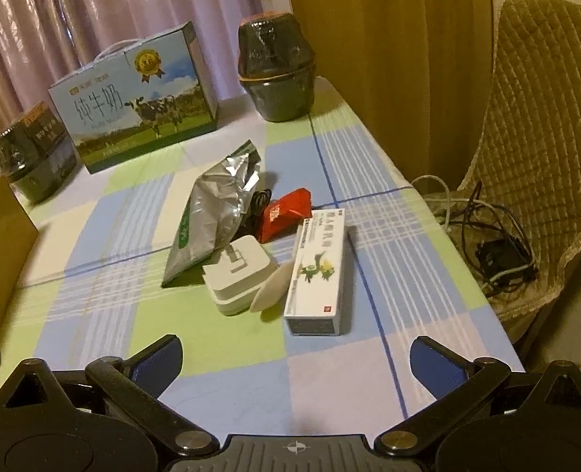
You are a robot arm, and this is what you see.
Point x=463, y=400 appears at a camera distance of 6.6 cm.
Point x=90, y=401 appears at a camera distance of 7.3 cm.
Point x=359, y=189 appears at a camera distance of 39.8 cm.
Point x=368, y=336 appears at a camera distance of 25.8 cm.
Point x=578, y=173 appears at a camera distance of 47.7 cm.
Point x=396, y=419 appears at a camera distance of 20.4 cm.
